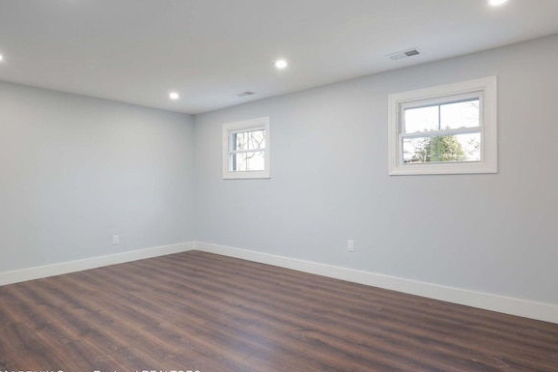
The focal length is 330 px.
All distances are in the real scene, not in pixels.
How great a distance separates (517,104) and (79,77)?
4683mm

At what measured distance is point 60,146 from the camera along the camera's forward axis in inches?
176

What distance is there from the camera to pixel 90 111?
189 inches

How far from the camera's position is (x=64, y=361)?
86.8 inches

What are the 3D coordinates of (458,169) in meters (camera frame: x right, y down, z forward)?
(1.81, -0.17, 3.42)

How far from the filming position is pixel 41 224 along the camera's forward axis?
14.1 ft

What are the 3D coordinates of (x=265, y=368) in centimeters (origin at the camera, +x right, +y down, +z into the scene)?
(-9, 120, 217)

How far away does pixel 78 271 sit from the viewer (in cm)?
459

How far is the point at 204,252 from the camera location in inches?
232

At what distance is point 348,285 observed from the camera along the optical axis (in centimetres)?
398

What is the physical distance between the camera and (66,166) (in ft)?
14.9

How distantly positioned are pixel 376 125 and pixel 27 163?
441 cm

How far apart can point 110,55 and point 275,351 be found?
10.2ft

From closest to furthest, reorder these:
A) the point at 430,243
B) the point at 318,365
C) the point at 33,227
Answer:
1. the point at 318,365
2. the point at 430,243
3. the point at 33,227

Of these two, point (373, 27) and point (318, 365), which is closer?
point (318, 365)

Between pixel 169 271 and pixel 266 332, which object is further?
pixel 169 271

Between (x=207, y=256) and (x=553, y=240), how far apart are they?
178 inches

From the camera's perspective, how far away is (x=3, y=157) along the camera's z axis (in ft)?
13.1

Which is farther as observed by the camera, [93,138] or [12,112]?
[93,138]

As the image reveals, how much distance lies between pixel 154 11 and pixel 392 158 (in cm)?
279

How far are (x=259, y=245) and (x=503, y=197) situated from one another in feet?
10.6

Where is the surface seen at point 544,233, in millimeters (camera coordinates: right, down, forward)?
(2334, 418, 3003)

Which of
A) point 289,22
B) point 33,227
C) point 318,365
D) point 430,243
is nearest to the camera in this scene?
point 318,365
